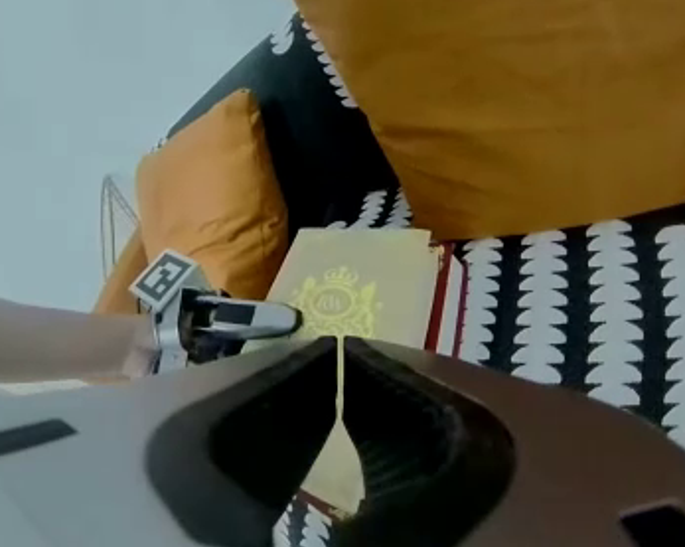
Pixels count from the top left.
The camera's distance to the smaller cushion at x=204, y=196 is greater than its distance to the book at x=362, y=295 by 14.7 centimetres.
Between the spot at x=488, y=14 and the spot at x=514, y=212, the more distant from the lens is the spot at x=514, y=212.
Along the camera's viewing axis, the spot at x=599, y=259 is 22.4 centimetres out.
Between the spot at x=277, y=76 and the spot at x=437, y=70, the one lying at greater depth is the spot at x=277, y=76.
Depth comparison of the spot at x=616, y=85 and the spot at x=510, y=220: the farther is the spot at x=510, y=220.
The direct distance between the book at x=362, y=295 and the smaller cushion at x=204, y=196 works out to 29.6 centimetres.
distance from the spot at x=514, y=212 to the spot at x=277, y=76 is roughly 37.2 centimetres
